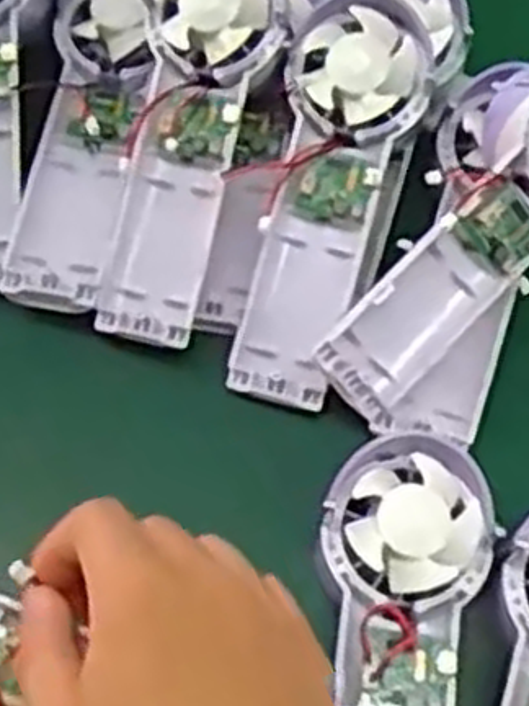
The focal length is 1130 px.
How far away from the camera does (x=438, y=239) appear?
45.1 cm

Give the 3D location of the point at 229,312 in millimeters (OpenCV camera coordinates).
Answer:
(-15, -18, 483)

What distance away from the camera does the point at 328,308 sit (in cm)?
47.9

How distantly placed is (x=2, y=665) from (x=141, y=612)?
0.103 meters

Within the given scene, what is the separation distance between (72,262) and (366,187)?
0.420ft

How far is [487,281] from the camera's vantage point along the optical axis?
462 mm

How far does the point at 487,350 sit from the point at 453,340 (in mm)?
20

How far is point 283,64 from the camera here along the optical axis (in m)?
0.476

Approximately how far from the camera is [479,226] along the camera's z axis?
0.450 meters

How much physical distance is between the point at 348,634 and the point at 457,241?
15.8 centimetres

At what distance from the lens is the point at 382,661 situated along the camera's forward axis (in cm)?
40.3

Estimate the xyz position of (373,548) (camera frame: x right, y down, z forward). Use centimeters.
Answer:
(3.9, 6.9, 41.8)

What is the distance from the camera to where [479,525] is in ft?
1.372

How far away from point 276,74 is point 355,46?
39mm

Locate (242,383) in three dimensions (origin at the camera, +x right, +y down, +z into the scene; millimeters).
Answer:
(-9, 12, 472)

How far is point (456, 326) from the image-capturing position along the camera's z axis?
0.459 meters

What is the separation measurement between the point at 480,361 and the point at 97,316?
0.527 ft

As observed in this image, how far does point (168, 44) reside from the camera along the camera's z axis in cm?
47.4
